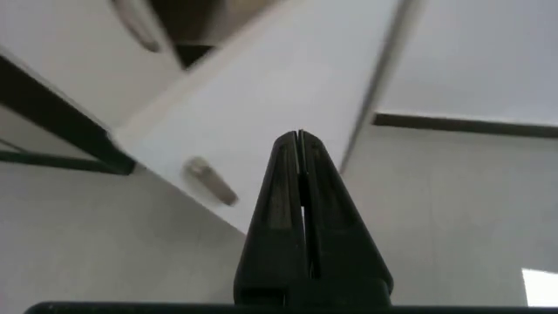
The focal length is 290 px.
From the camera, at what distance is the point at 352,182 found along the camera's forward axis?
866 millimetres

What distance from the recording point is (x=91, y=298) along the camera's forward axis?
2.809ft

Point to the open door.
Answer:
(289, 78)

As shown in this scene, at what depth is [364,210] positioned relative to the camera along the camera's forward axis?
83.3cm

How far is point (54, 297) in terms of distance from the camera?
2.876 ft
